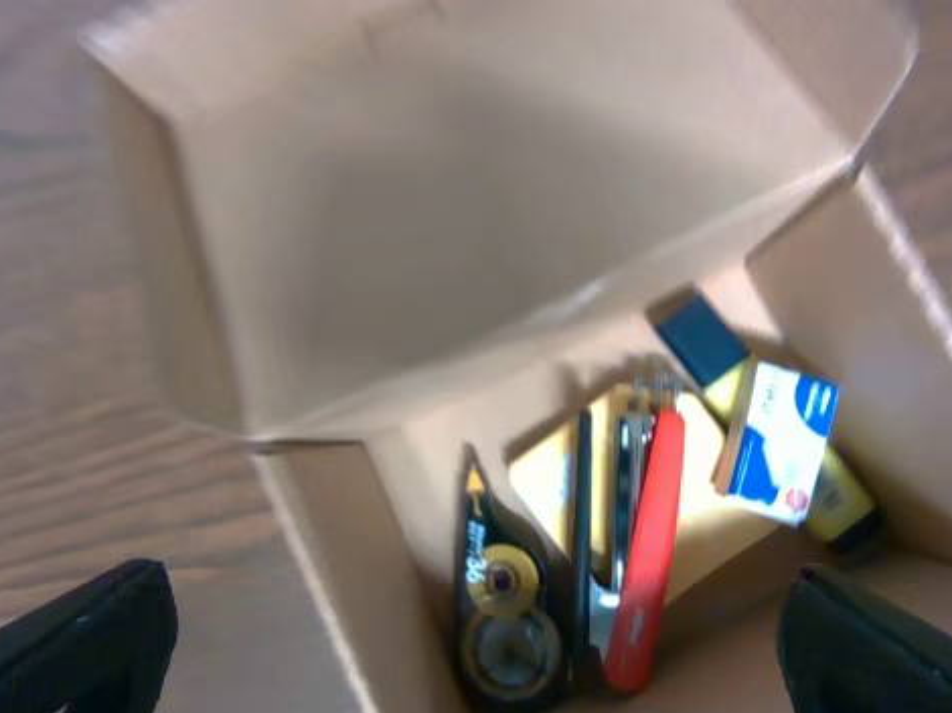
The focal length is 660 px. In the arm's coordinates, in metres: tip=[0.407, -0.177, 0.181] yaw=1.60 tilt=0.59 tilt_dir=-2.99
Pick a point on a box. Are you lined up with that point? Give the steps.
Box: at (432, 181)
Where the gripper would land: (502, 503)
Error right in the image ≈ -0.020 m
Error up in the image ≈ 0.106 m
Image right, in the arm's axes = (cos(yaw), sin(yaw)) = (cos(1.60), sin(1.60)) = (-0.029, 1.000)
Image up, in the arm's axes = (-sin(yaw), cos(yaw)) = (-1.000, -0.029)
Move = error right × image right + error up × image up = -0.020 × (-0.029, 1.000) + 0.106 × (-1.000, -0.029) = (-0.105, -0.023) m
New position = tip + move = (0.407, -0.177) + (-0.105, -0.023) = (0.302, -0.200) m
Distance to move = √((-0.105)² + (-0.023)²) = 0.107 m
Lined up (within 0.02 m)? 0.107 ≥ 0.02, so no
